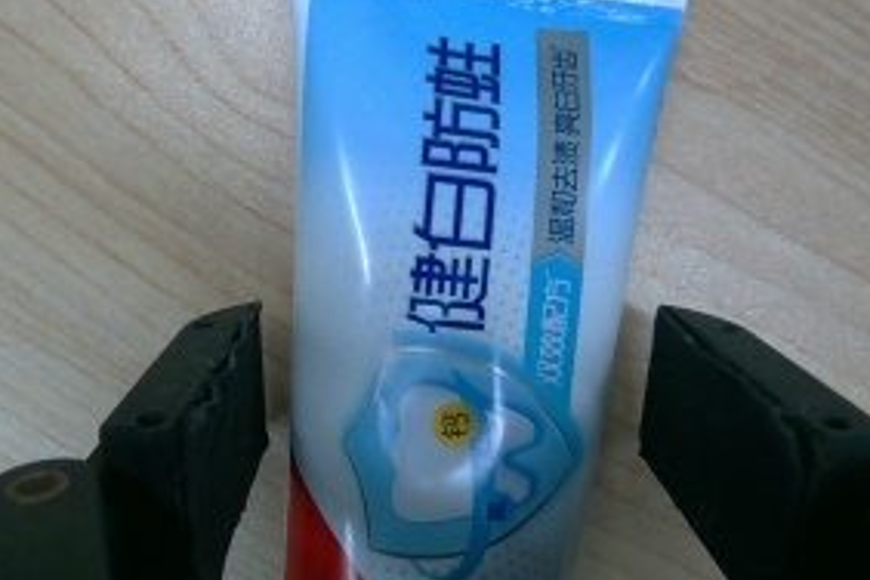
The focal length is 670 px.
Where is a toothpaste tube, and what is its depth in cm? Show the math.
Position in the image: (485, 47)
Edge pixels: (297, 307), (618, 310)
Size in the image = √((618 - 297)² + (310 - 307)²) = 321 px
Real size ≈ 4.4 cm
Distance from the camera = focal length · real size / size in the image = 670 · 4.4 / 321 = 9.2 cm
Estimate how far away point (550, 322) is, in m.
0.088
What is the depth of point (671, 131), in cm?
10.6
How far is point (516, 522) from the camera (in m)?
0.086
